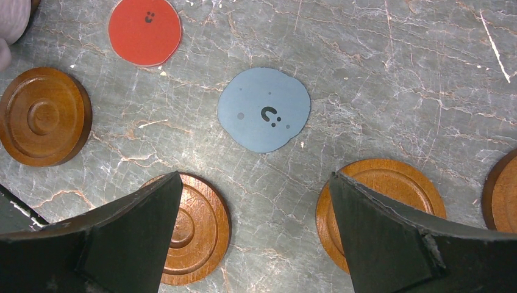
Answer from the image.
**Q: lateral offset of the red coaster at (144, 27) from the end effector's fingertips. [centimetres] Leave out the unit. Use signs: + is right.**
-11.9

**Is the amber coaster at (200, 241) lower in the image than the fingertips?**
yes

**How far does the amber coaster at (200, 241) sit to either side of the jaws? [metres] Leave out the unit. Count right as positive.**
-0.054

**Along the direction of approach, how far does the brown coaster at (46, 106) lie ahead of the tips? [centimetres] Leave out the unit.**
13.6

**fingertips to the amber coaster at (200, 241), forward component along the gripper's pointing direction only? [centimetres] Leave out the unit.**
0.9

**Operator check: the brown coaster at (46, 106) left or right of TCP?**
left

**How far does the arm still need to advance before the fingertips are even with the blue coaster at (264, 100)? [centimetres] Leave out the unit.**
11.7

